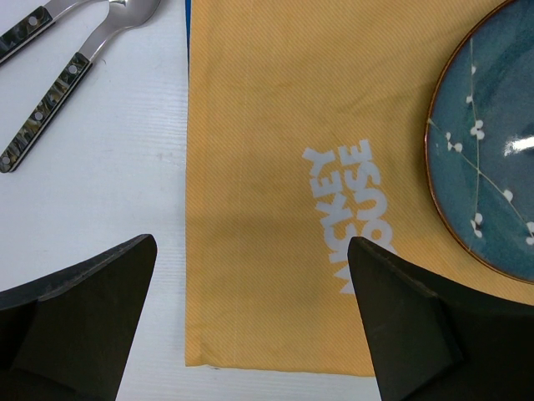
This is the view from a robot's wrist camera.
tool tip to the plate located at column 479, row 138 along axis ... 4.4 inches
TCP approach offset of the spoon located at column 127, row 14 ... 7.1 inches
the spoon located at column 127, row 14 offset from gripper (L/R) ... left: 3.8 inches
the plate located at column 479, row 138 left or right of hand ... right
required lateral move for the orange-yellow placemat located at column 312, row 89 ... right
